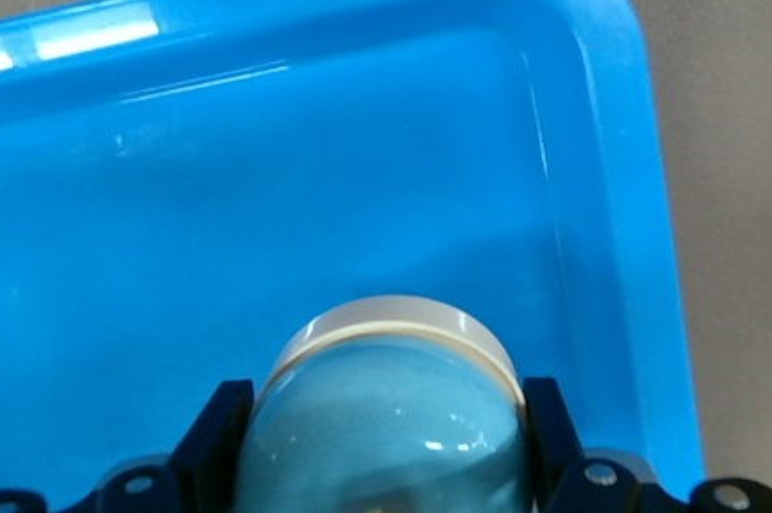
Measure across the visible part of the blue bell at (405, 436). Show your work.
True span: about 5.3 cm
Opposite edges: (245, 436), (528, 436)
Span in pixels = 528 - 245 = 283 px
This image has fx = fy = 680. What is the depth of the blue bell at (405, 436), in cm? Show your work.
Distance from the camera = focal length * true span / span in pixels = 680 * 5.3 / 283 = 12.7 cm
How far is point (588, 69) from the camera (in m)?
0.153
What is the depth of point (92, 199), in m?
0.191
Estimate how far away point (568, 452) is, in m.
0.122
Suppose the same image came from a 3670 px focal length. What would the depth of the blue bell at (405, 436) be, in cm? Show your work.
Distance from the camera = focal length * true span / span in pixels = 3670 * 5.3 / 283 = 68.7 cm
